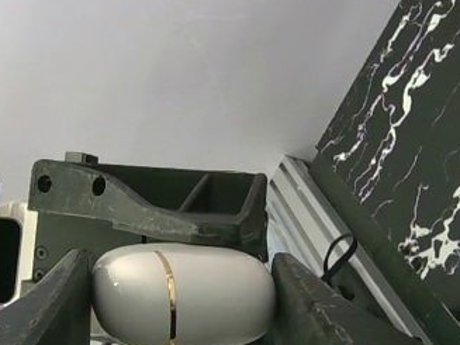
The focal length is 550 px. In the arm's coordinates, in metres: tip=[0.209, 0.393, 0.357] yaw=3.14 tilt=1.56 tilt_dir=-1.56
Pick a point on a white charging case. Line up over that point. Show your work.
White charging case: at (165, 296)
Spot straight below the gripper: right of the image
Gap right in the image ≈ 0.016 m, ignoring height (the point only appears left of the landing spot because of the viewpoint)
Gap up in the image ≈ -0.021 m
Image right, in the arm's axes = (cos(yaw), sin(yaw)) = (cos(3.14), sin(3.14)) = (-1.000, 0.002)
Image up, in the arm's axes = (-sin(yaw), cos(yaw)) = (-0.002, -1.000)
Move = gap right * image right + gap up * image up = 0.016 * (-1.000, 0.002) + (-0.021) * (-0.002, -1.000) = (-0.016, 0.021) m
Goal = tip + move = (0.209, 0.393) + (-0.016, 0.021) = (0.193, 0.414) m
Length of the move = sqrt((-0.016)^2 + 0.021^2) = 0.026 m
Lined up before the move (within 0.02 m)? 0.026 >= 0.02, so no
